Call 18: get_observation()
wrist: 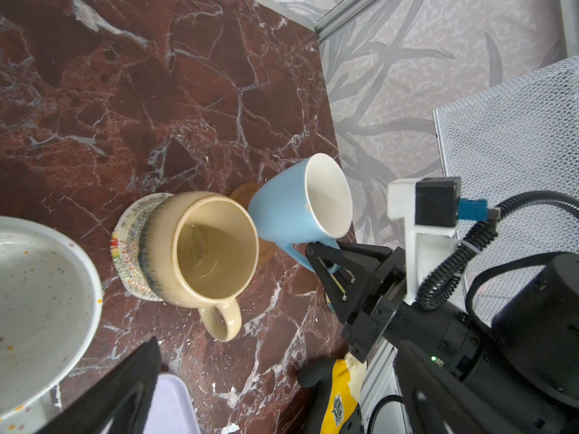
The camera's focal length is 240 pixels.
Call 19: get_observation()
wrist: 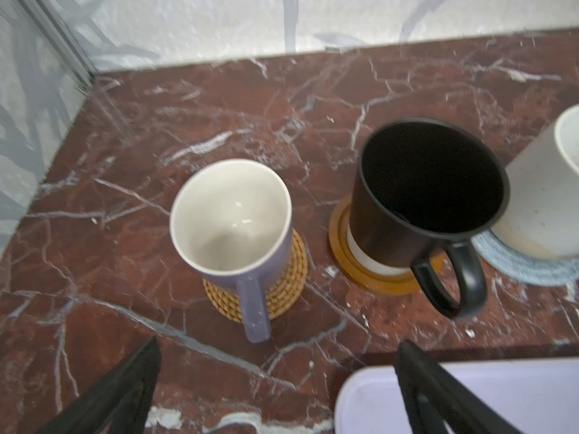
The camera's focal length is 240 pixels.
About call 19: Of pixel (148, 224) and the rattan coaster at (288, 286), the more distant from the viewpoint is pixel (148, 224).
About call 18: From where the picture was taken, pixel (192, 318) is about 27.7 centimetres away.
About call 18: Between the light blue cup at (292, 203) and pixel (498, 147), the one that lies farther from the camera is pixel (498, 147).
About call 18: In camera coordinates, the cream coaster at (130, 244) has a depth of 23.2 centimetres.
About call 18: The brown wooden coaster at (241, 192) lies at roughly 33.4 centimetres from the camera.
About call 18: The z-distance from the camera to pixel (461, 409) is 6.5 centimetres.
